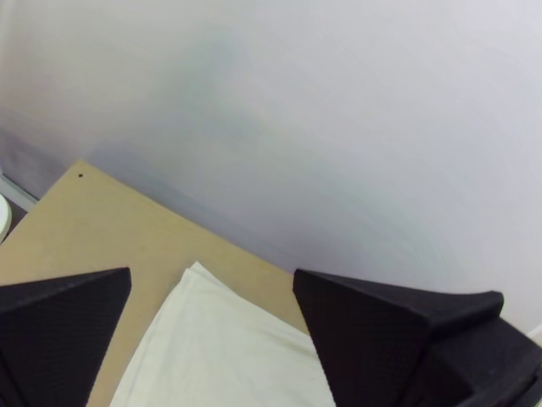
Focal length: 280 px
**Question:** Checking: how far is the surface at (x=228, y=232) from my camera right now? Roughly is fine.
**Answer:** About 0.53 m.

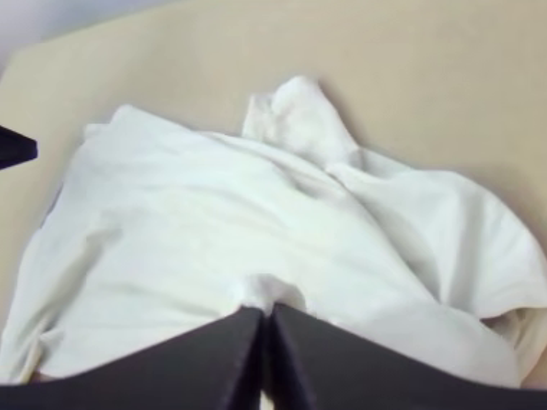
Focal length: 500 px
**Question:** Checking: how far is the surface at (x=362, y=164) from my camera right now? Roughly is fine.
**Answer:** About 0.39 m.

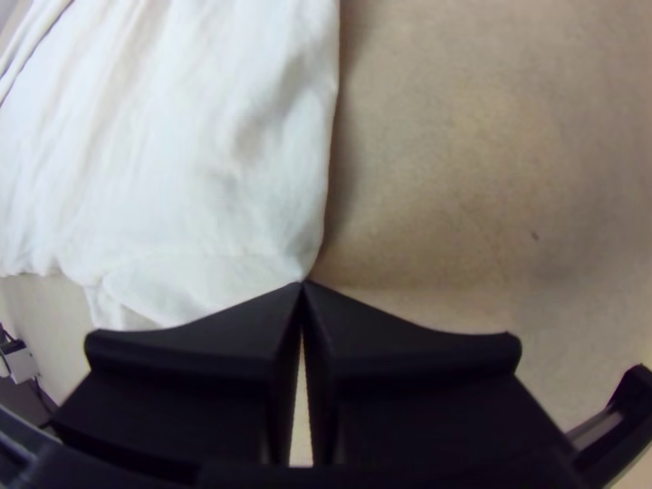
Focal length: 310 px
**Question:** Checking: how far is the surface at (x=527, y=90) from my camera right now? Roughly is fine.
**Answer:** About 0.08 m.

